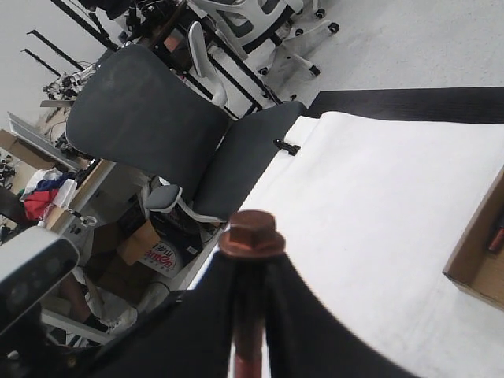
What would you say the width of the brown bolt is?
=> 1.8 centimeters.
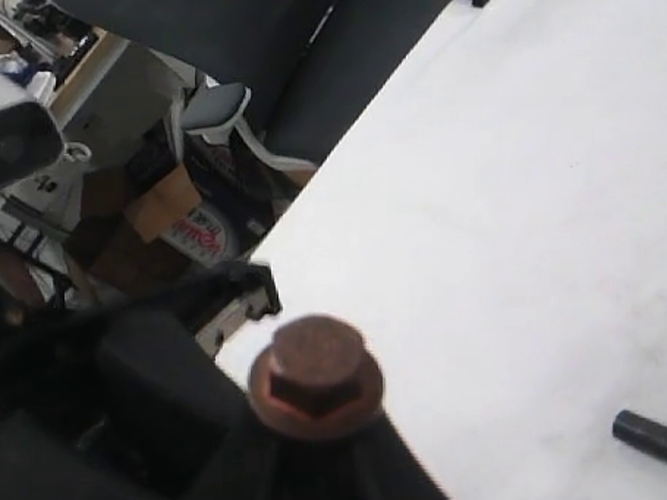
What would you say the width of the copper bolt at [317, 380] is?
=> 1.9 centimeters.
